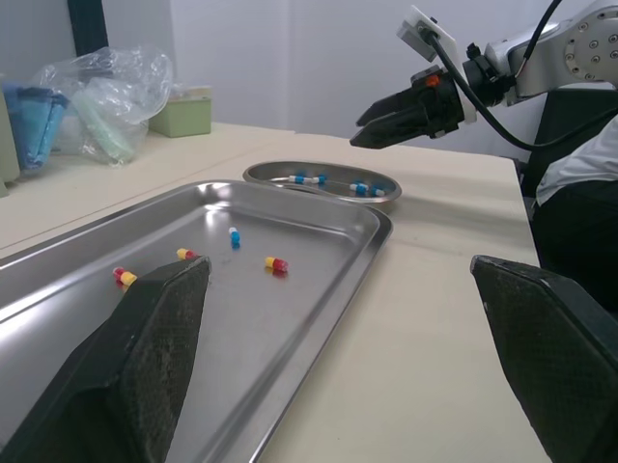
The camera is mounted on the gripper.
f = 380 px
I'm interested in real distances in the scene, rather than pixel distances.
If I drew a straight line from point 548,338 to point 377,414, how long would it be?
12.1cm

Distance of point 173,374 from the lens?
7.4cm

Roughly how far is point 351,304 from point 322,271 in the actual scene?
4.4cm

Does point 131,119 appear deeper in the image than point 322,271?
Yes

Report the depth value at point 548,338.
7.0cm

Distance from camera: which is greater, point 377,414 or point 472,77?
Point 472,77

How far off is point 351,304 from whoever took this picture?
24.8cm

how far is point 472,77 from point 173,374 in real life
35.9cm

